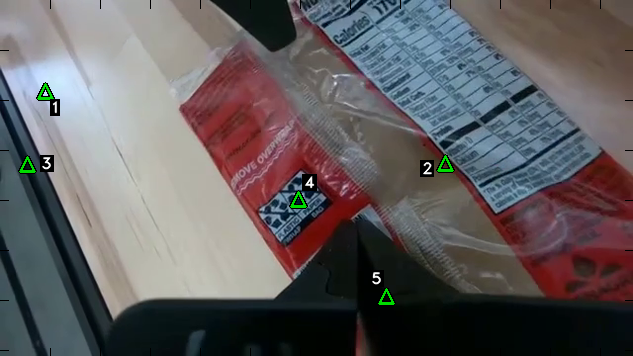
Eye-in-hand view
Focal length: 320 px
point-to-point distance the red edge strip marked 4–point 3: 16.4 cm
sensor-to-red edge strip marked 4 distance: 12.1 cm
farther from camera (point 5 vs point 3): point 3
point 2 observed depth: 11.3 cm
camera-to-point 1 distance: 18.1 cm
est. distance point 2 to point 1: 21.5 cm
